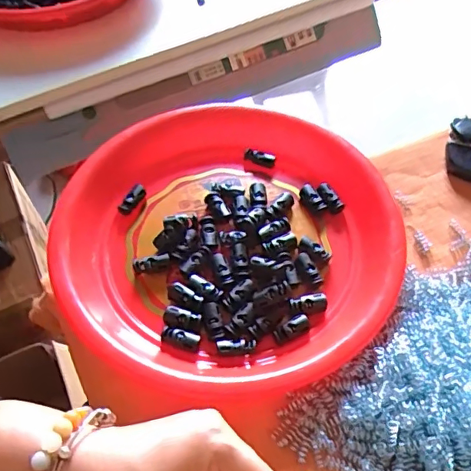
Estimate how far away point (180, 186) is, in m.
0.367
